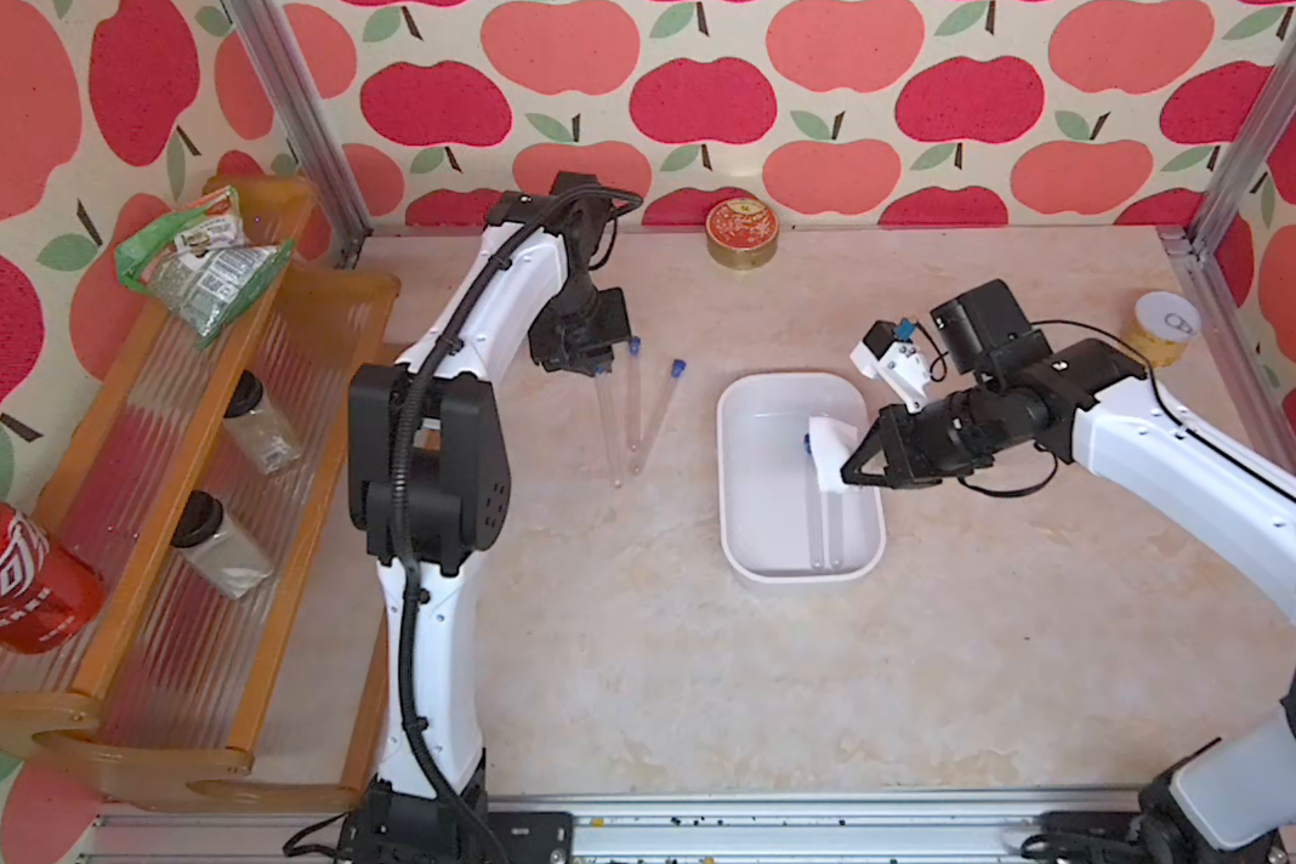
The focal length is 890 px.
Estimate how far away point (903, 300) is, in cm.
115.0
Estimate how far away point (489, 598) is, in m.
0.905
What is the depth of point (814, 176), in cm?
119.7
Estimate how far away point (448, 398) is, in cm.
56.6
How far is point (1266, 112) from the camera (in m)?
1.083
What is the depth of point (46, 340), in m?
0.706
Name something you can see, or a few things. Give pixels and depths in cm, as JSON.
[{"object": "red gold round tin", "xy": [742, 232], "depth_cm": 117.7}, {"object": "green snack bag", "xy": [198, 261], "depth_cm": 74.4}]
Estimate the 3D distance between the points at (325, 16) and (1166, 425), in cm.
96.0
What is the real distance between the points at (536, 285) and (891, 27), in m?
0.578
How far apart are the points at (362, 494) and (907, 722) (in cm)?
54.4
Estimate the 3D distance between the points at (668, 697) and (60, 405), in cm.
57.4
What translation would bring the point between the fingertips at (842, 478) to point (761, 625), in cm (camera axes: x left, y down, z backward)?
7.2, 16.0, -7.2
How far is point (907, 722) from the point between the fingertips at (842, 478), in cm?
24.0
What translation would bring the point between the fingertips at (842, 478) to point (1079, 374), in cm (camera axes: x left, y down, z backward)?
-13.9, -10.9, 20.0
